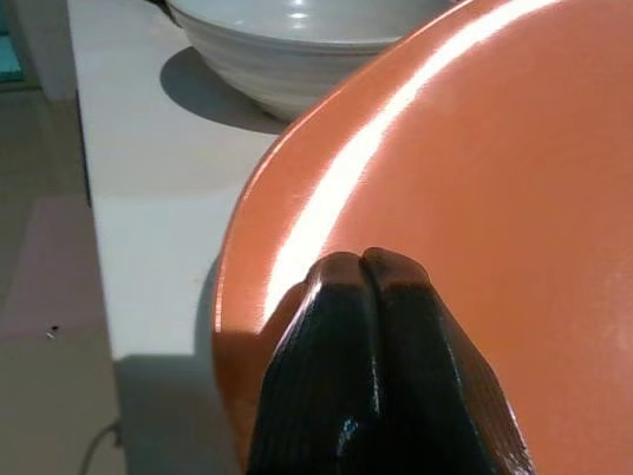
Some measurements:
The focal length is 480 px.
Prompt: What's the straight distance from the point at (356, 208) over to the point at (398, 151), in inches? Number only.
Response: 0.8

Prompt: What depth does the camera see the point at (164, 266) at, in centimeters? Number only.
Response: 20.4

